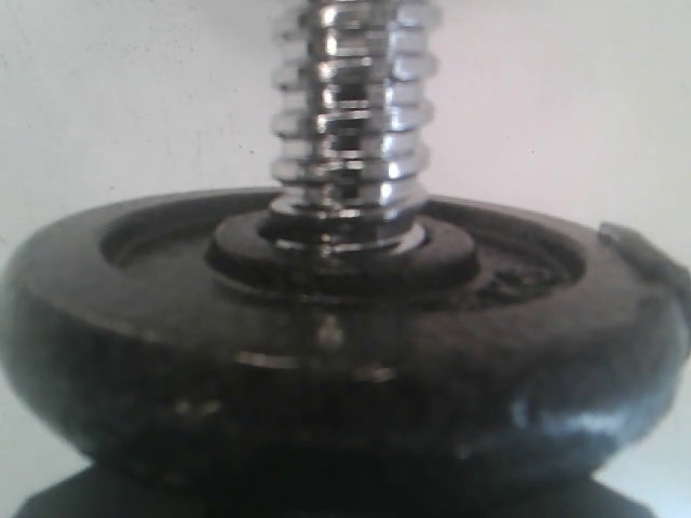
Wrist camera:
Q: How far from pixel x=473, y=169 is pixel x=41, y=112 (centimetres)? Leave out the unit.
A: 11.6
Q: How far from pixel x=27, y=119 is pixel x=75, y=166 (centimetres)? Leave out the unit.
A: 1.5
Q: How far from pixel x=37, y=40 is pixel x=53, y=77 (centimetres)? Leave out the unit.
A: 0.9
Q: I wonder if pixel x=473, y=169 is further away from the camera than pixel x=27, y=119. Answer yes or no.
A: Yes
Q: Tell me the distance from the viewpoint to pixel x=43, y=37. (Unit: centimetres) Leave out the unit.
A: 12.6
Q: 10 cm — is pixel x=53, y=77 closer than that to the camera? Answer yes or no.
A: No
